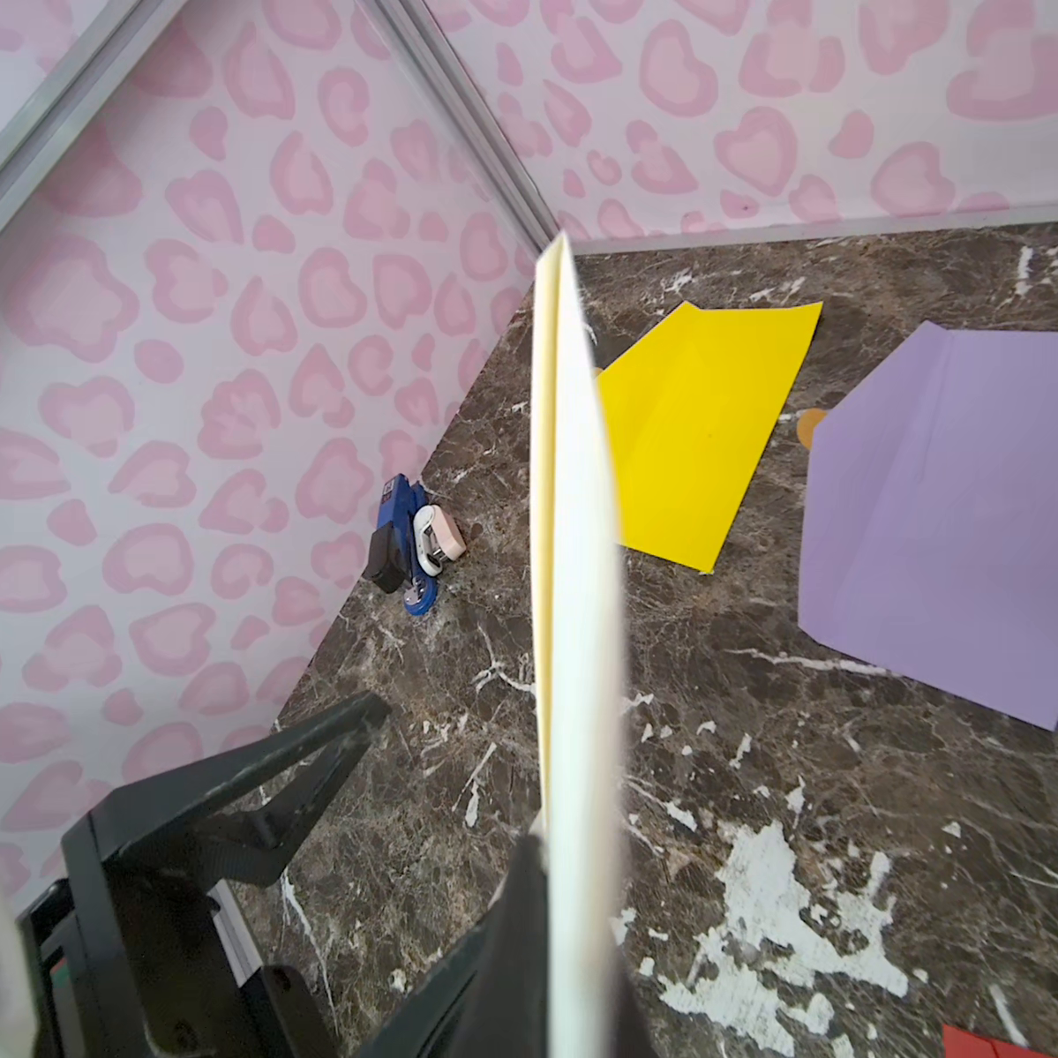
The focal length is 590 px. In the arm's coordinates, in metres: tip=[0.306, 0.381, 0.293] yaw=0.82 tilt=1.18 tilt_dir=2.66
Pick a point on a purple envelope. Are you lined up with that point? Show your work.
Purple envelope: at (977, 453)
Where the gripper would land if lowered vertically: (861, 962)
Offset right in the image ~ 0.133 m
Offset up in the image ~ 0.231 m
Image right, in the arm's axes = (cos(yaw), sin(yaw)) = (cos(0.82), sin(0.82)) = (0.682, 0.731)
Image up, in the arm's axes = (-sin(yaw), cos(yaw)) = (-0.731, 0.682)
Move = offset right * image right + offset up * image up = 0.133 * (0.682, 0.731) + 0.231 * (-0.731, 0.682) = (-0.078, 0.255) m
Goal = tip + move = (0.306, 0.381) + (-0.078, 0.255) = (0.228, 0.636) m
Length of the move = sqrt((-0.078)**2 + 0.255**2) = 0.267 m
Lined up (within 0.02 m)? 0.267 >= 0.02, so no
